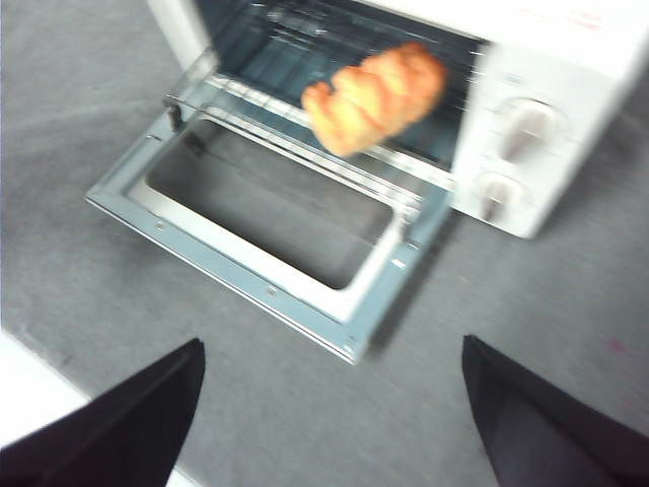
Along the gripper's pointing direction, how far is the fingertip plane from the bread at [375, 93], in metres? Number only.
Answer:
0.250
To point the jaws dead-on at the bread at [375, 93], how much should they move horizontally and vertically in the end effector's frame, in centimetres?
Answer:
right by 3.1; up by 5.2
